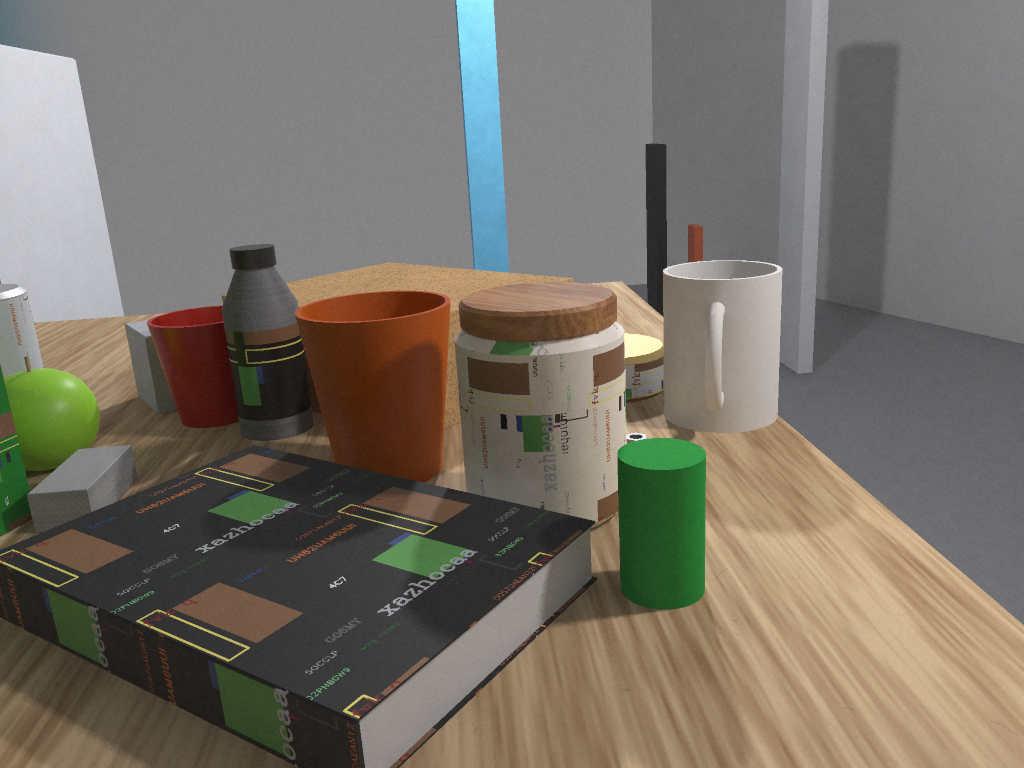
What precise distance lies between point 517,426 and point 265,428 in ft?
0.83

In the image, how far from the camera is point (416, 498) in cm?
42.5

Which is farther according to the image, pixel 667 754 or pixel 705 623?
pixel 705 623

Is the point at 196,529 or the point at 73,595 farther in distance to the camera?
the point at 196,529

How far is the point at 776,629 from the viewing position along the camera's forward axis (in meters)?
0.35

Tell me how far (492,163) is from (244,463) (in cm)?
169.5

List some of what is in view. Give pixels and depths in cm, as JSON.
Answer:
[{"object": "cup", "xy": [196, 365], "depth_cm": 62.2}, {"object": "cylinder", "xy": [662, 522], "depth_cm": 35.9}]

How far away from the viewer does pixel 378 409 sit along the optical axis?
0.49 m

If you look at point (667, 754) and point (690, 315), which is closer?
point (667, 754)

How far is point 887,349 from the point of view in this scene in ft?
11.46

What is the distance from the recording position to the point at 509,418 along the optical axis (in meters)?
0.42

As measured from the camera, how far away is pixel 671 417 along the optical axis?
0.59 m

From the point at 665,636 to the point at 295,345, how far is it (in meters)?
0.35

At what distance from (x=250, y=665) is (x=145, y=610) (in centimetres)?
6.6

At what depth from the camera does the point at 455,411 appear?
61.5cm

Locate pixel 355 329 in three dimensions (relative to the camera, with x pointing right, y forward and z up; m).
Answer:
(-0.085, 0.469, 0.030)

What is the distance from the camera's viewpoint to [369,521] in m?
0.40

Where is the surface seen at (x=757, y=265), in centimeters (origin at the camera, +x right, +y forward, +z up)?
(17.0, 59.8, 8.2)
